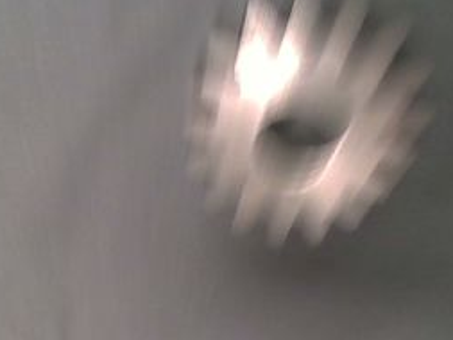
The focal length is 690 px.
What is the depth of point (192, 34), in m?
0.134
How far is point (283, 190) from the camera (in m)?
0.152
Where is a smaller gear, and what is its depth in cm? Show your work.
Position in the image: (307, 122)
Opposite edges: (200, 85), (412, 147)
Apparent size = √((412 − 200)² + (147 − 85)²) = 221 px
Physical size ≈ 4.6 cm
Depth = focal length × physical size / apparent size = 690 × 4.6 / 221 = 14.4 cm
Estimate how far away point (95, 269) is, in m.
0.169
